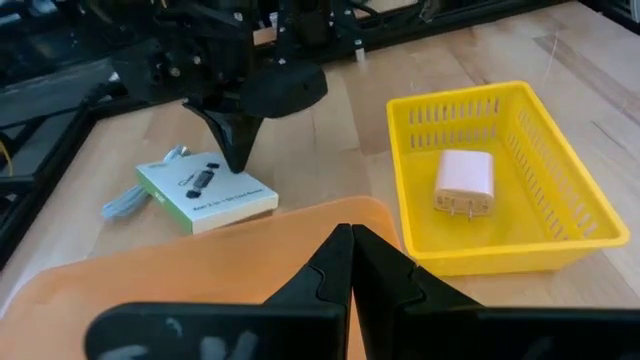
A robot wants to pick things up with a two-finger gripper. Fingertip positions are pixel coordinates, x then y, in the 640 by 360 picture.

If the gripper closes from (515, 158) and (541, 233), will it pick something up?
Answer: No

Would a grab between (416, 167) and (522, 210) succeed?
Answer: No

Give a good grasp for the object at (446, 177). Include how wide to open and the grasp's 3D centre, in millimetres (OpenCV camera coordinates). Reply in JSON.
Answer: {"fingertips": [[426, 188], [500, 196]], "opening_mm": 56, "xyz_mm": [113, 8, 262]}

